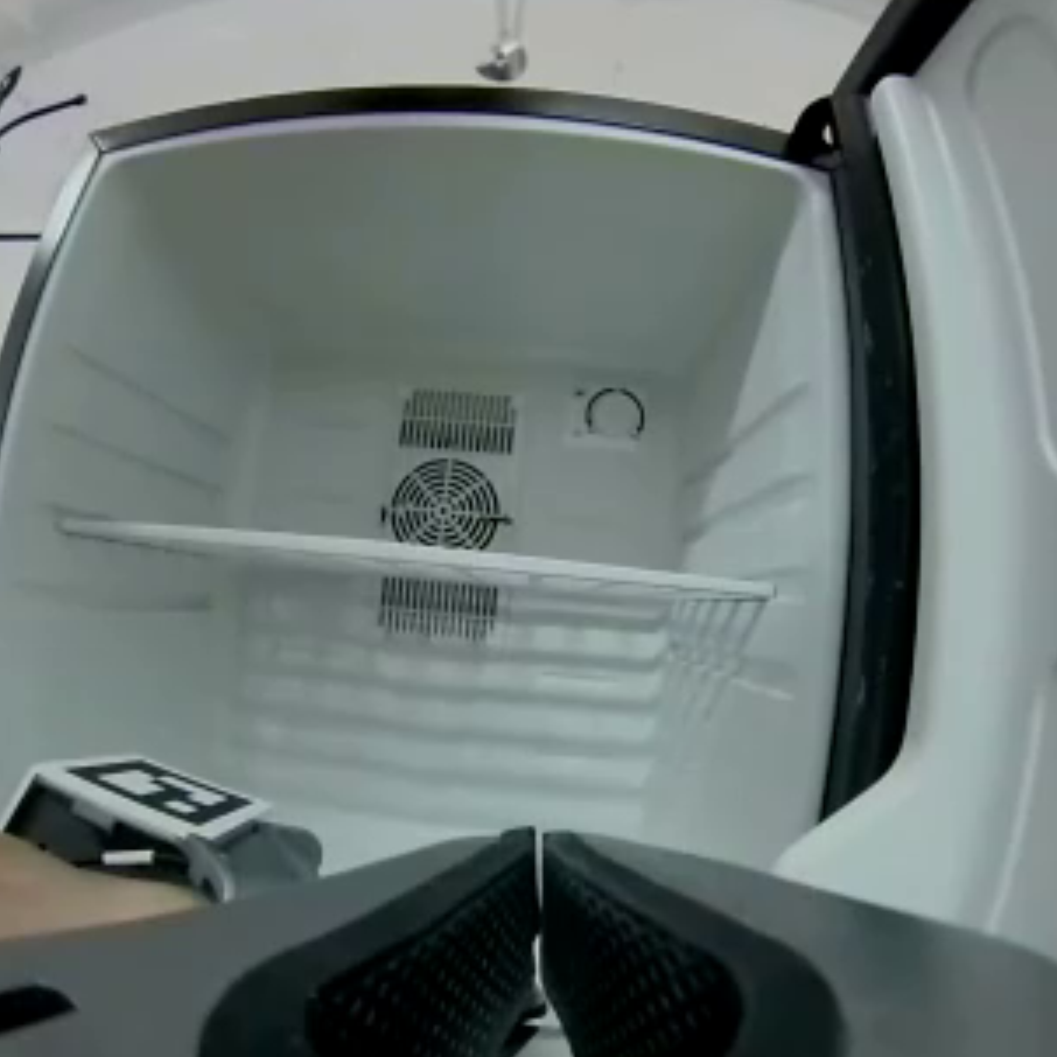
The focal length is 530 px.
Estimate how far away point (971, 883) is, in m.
0.10
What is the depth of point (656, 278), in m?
0.30
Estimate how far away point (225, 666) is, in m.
0.39
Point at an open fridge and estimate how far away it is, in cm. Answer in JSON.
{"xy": [428, 649], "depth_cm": 39.4}
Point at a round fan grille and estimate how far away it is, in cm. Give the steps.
Position in the image: (442, 498)
Endpoints: (392, 495), (503, 509)
Size in pixels = √((503 - 392)² + (509 - 495)²) = 112 px
Actual size ≈ 8.9 cm
Distance = focal length × actual size / size in pixels = 530 × 8.9 / 112 = 42.1 cm
